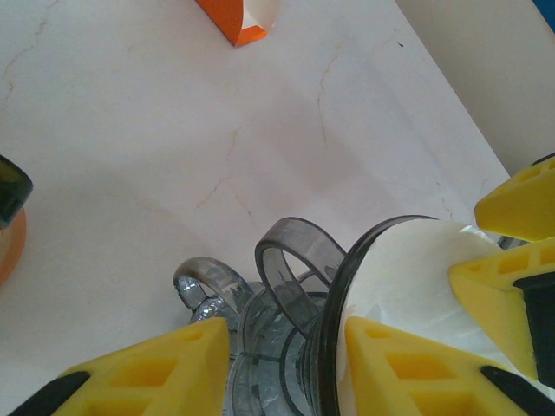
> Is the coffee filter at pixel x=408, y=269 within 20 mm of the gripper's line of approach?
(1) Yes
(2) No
(2)
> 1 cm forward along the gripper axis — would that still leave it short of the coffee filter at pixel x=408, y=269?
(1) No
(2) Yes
(2)
